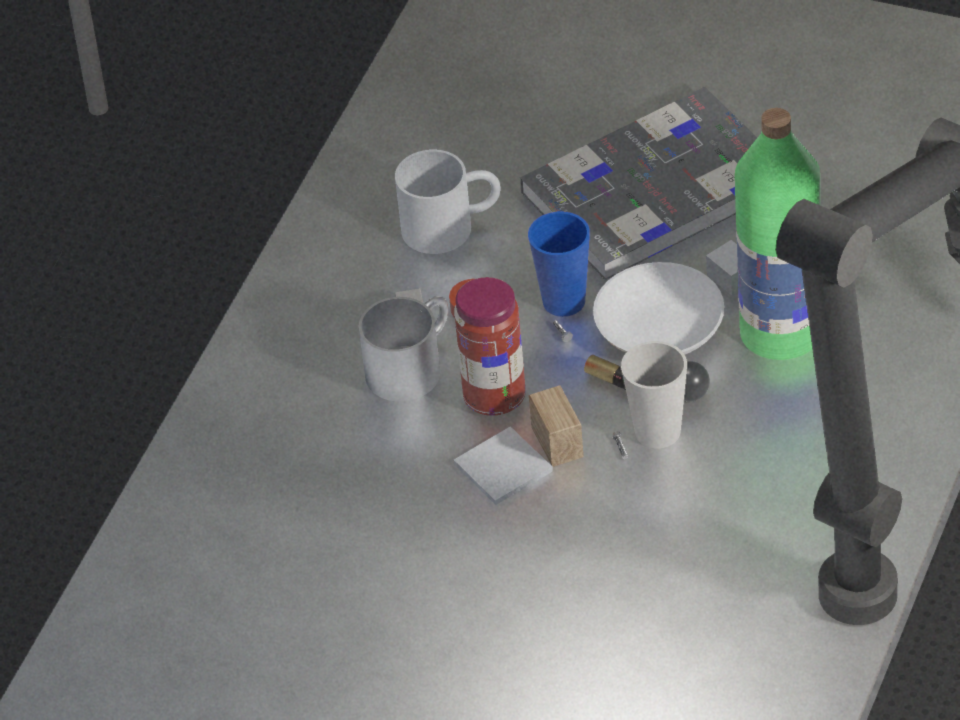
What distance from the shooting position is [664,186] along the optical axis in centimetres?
450.5

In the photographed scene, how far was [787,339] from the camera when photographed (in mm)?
4323

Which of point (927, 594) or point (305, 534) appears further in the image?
point (927, 594)

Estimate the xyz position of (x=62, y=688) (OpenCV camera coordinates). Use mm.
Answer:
(-419, 330, 4103)

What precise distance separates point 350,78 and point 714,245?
5.009ft

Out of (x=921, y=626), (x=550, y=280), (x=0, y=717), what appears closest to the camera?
(x=0, y=717)

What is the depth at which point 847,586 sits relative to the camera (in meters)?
4.070

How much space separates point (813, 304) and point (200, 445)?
0.852 metres

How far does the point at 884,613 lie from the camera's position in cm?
408.3

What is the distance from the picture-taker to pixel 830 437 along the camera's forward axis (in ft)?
12.780

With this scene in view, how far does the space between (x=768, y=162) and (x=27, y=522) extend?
5.049 feet

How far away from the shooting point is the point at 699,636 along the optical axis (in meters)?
4.092

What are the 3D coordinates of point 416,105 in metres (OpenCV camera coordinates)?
(-0.072, -0.290, 4.659)

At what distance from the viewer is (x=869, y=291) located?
4406 millimetres

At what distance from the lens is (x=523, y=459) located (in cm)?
426.3

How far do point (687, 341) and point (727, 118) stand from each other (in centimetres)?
32.8

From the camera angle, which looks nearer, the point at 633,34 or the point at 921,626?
the point at 633,34
